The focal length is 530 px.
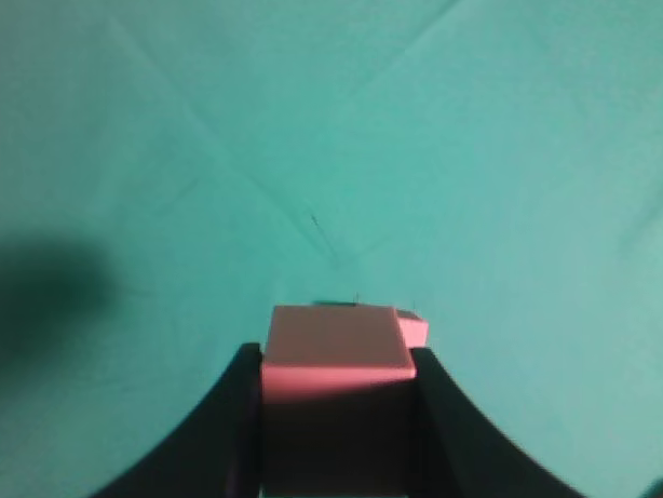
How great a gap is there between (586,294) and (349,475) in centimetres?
21.1

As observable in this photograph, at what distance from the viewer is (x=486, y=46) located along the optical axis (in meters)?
0.266

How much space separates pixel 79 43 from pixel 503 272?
0.778 ft

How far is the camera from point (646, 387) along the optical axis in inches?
10.80

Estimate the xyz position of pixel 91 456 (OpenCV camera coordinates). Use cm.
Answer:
(-11.3, 9.8, 25.8)

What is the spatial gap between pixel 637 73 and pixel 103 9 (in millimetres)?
271

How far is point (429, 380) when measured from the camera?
99 millimetres

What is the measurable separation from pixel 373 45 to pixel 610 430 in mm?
229

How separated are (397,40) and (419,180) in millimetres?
72

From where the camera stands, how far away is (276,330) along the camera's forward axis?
0.115 meters

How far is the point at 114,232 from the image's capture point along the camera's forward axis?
0.258m

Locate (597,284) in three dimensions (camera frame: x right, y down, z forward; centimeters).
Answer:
(13.6, 1.8, 27.2)

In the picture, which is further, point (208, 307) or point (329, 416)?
point (208, 307)

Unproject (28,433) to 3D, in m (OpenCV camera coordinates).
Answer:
(-0.142, 0.086, 0.255)

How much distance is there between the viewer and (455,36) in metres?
0.265

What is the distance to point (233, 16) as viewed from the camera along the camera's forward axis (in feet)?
0.854

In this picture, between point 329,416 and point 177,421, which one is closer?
point 329,416

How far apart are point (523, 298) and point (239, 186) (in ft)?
0.504

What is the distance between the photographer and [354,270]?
26.4 centimetres

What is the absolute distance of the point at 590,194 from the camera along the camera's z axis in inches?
10.62
